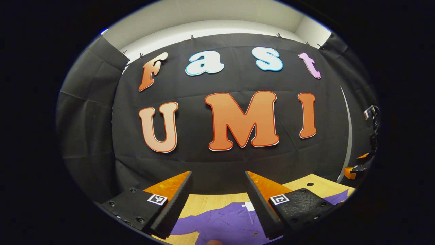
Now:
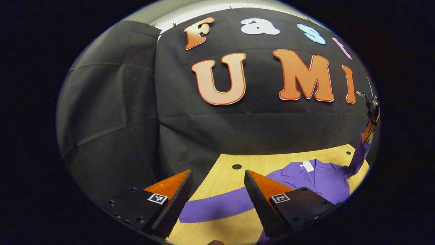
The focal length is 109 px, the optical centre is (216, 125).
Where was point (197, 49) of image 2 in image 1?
[146, 92]
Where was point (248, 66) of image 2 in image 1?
[180, 116]
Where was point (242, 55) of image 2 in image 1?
[175, 105]
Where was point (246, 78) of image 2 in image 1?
[177, 130]
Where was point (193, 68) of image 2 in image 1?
[139, 114]
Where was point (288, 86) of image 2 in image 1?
[217, 137]
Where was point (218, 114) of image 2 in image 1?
[159, 159]
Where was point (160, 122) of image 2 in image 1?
[116, 158]
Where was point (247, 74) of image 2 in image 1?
[179, 125]
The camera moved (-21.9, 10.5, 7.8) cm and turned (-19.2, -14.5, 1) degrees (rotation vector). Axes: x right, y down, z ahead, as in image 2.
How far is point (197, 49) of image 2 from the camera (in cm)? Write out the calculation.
Same point in image 1: (146, 92)
Lens distortion: too large to triangulate
Depth ≈ 51.8 cm
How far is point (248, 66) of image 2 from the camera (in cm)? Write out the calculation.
Same point in image 1: (180, 116)
Lens distortion: too large to triangulate
Depth ≈ 47.4 cm
